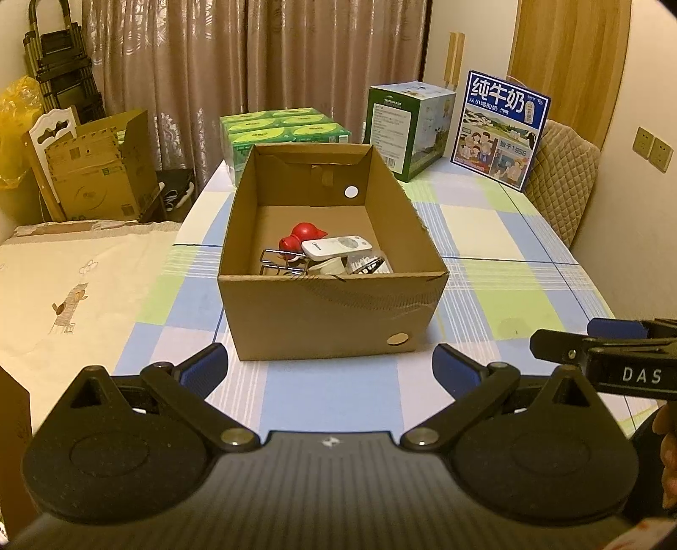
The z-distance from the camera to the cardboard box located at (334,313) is 29.7 cm.
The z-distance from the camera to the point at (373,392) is 32.5 cm.
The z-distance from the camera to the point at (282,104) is 144.3 cm.
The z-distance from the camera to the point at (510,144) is 68.3 cm.
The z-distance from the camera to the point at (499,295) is 44.5 cm.
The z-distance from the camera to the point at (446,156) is 85.3 cm.
